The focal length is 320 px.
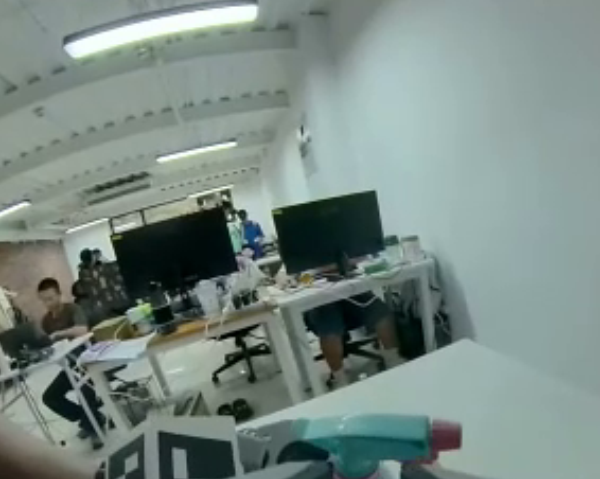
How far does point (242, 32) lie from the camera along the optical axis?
9.080 ft

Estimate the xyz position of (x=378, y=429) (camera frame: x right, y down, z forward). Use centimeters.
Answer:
(3.4, 8.7, 12.7)

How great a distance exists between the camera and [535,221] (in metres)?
1.082

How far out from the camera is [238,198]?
502.3 cm

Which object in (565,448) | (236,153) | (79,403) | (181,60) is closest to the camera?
(565,448)

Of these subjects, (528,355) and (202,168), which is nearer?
(528,355)

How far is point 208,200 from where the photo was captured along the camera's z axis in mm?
4955

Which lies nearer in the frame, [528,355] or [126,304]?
[528,355]

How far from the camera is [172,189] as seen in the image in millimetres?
4926

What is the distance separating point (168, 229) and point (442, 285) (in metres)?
1.568

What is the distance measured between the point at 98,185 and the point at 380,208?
463.3 cm

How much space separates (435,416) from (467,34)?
156.2 cm

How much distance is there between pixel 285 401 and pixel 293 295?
0.841m

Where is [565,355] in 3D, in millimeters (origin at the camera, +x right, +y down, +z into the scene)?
(1095, 447, 978)

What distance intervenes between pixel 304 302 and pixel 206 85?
3200mm

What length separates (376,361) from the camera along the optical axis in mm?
2085

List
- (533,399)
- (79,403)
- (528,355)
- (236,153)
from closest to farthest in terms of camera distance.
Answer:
(533,399)
(528,355)
(79,403)
(236,153)

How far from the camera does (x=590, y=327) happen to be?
0.854 metres

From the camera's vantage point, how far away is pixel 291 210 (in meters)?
1.728

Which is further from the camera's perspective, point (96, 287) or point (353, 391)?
point (96, 287)

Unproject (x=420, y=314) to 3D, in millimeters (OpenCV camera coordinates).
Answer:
(706, 434, 1744)

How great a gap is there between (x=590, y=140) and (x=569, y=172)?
0.464 feet

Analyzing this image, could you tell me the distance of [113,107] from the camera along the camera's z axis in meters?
3.528
